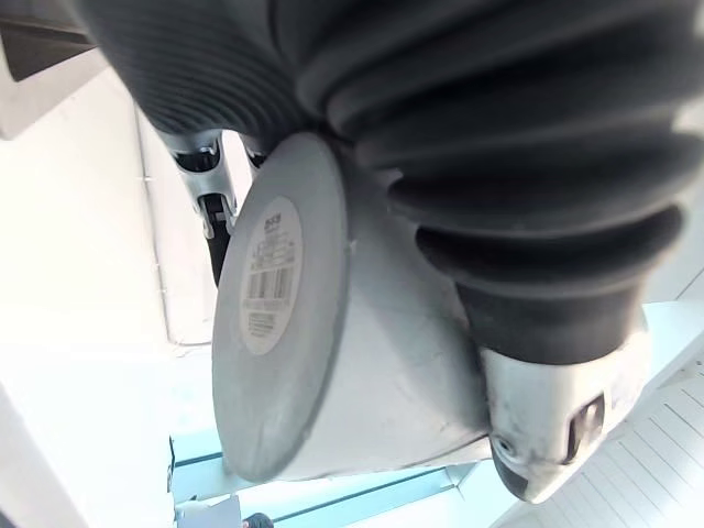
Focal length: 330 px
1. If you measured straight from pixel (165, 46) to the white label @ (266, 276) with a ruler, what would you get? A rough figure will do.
I'd say 5 centimeters.
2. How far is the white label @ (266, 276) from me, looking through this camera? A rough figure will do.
Looks like 9 centimeters.
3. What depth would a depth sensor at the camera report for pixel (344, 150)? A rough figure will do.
It's 7 centimeters away.
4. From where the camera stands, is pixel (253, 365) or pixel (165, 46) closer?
Closer: pixel (165, 46)
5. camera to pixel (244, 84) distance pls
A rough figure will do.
Depth: 7 centimeters.
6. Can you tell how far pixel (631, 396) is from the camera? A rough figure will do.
Pixel (631, 396) sits about 8 centimeters away.
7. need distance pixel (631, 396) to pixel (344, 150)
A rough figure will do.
I'd say 9 centimeters.
